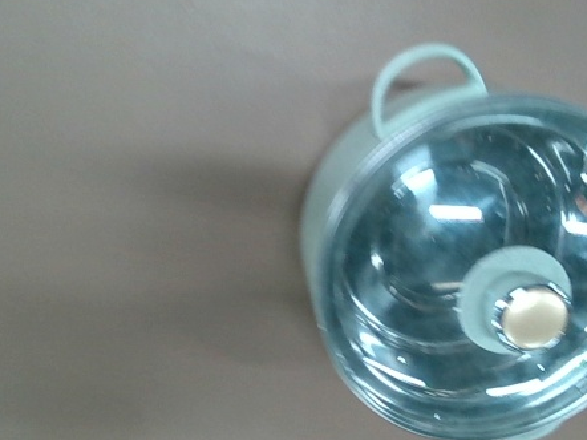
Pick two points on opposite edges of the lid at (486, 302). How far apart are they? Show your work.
Real size ≈ 24.3 cm
Opposite edges: (456, 439), (533, 95)
Size in the image = √((533 - 456)² + (439 - 95)²) = 353 px
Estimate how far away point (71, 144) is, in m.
0.420
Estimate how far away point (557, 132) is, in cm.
34.1
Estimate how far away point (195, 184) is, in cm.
44.0
